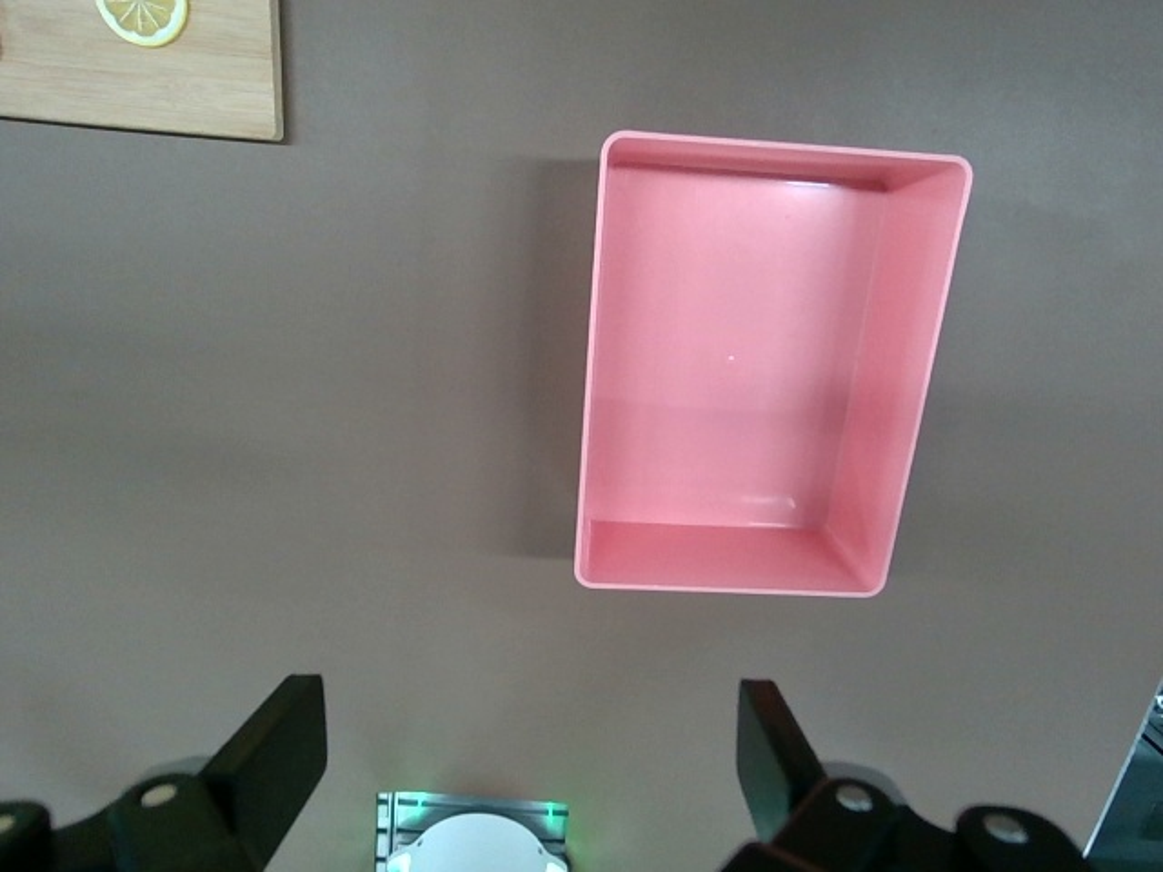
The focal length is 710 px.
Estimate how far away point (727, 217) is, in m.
0.546
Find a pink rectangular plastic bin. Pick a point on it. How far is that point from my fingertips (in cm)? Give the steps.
Where the fingertips would meet: pixel (539, 694), depth: about 16.4 cm
Pink rectangular plastic bin: pixel (773, 273), depth: about 56.1 cm
Forward = object depth - fingertip depth = 56.1 - 16.4 = 39.7 cm
Right of the fingertips: about 16.0 cm
Down from the fingertips: about -19.2 cm
Distance = sqrt(forward^2 + right^2 + down^2) = sqrt(39.7^2 + 16.0^2 + (-19.2)^2) = 46.9 cm
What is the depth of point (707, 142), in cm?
43.7
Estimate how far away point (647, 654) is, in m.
0.668
